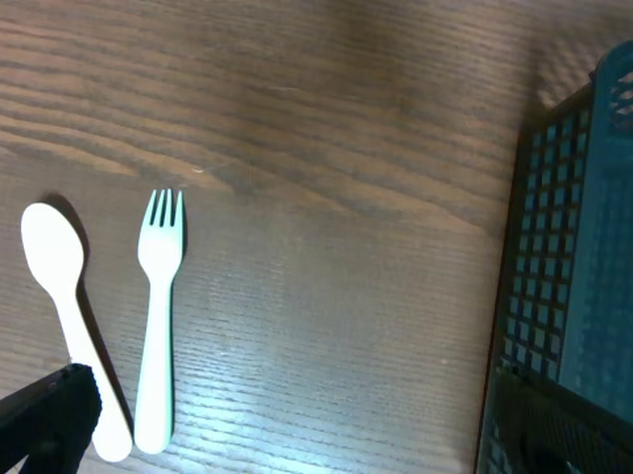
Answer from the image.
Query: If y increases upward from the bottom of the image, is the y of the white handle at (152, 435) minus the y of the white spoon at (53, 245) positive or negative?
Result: negative
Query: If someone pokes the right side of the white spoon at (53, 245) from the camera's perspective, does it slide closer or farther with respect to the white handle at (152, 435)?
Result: farther
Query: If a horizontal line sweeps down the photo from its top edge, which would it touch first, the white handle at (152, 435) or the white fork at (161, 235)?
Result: the white fork
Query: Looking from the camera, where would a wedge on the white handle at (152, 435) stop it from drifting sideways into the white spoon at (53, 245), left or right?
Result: left
